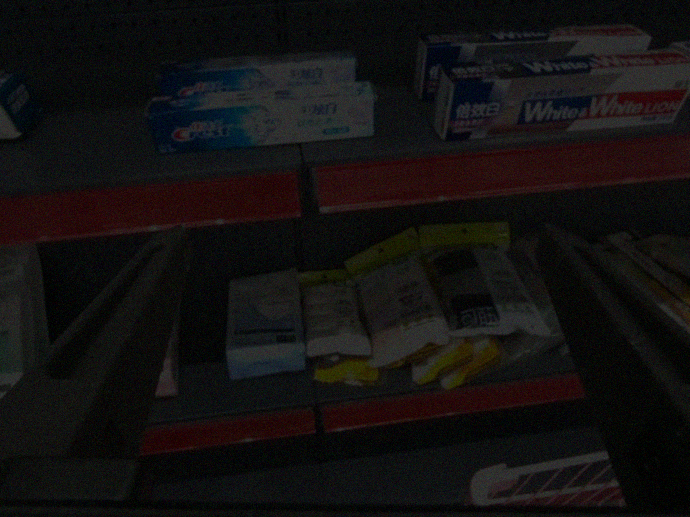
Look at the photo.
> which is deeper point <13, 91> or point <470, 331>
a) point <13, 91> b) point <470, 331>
b
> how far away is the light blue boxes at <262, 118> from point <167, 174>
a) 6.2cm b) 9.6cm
b
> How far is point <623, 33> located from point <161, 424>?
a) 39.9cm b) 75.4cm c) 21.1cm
b
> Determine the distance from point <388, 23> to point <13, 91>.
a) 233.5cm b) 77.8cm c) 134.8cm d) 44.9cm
d
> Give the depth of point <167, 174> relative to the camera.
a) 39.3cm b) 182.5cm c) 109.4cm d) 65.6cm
a
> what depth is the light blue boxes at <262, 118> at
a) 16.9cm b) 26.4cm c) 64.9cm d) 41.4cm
d
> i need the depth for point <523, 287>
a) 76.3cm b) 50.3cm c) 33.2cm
a
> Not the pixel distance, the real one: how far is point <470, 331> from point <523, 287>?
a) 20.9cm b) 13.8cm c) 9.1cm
b
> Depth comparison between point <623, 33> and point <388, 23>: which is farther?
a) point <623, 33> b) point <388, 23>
b
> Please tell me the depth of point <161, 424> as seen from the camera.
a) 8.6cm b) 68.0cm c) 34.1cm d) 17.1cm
b
